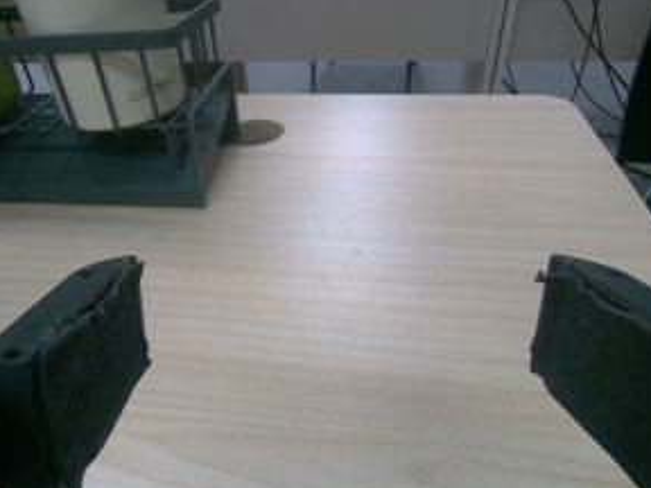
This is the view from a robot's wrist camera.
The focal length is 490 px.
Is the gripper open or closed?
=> The gripper is open.
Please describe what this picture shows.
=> The picture shows two dark gripper fingers above a light wood-grain tabletop, with a dark rack holding a pale container at the upper left and some cables in the background at the upper right.
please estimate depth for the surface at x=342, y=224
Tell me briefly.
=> Roughly 281 millimeters from the viewpoint.
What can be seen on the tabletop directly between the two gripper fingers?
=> Only bare wood-grain surface
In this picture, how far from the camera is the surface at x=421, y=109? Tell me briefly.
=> It's about 415 millimeters away.
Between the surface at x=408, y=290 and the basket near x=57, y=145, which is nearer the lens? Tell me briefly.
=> The surface at x=408, y=290 is the nearer one.
